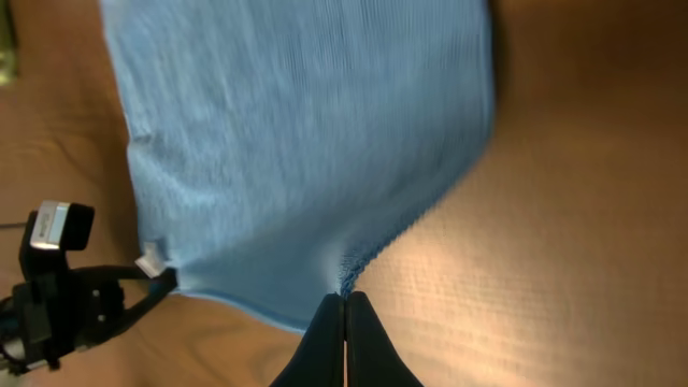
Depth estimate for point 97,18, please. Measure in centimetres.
It's 31.0 centimetres away.
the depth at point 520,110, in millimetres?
149 millimetres from the camera.
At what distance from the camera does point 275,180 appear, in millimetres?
Its depth is about 230 millimetres.
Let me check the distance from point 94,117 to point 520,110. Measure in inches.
15.2 inches or so.
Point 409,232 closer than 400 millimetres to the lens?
Yep.
